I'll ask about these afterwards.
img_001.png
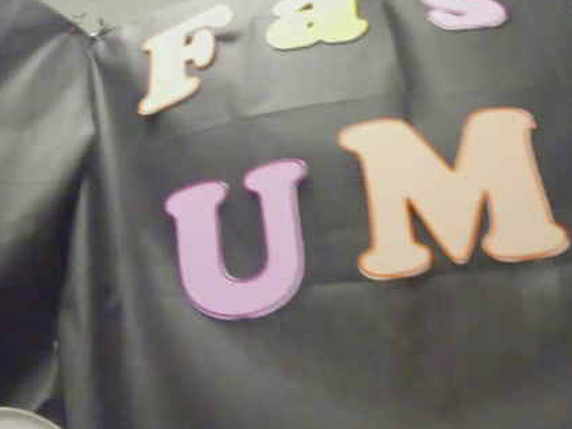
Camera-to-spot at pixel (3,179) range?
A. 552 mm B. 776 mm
B

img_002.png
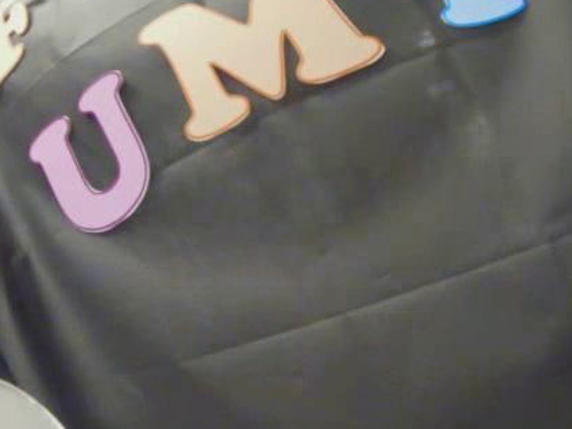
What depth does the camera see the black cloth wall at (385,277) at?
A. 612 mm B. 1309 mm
A

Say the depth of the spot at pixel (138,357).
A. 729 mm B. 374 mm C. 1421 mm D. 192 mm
A

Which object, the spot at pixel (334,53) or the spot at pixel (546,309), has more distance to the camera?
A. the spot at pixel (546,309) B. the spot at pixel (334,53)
B

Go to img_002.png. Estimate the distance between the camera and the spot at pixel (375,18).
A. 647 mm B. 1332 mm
A

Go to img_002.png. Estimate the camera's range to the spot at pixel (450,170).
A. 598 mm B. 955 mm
A

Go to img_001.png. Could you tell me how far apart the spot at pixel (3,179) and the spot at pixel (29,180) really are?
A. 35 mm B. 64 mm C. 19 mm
B

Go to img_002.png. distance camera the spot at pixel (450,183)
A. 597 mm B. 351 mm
A

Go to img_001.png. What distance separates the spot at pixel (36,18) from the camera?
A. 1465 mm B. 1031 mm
B

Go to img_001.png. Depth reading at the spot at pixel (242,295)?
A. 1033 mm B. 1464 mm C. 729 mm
C

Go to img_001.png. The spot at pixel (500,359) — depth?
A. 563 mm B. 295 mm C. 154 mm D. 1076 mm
A

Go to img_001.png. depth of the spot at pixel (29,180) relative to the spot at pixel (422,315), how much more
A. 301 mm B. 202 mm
B

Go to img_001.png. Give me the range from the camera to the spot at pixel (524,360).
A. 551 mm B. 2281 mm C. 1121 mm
A

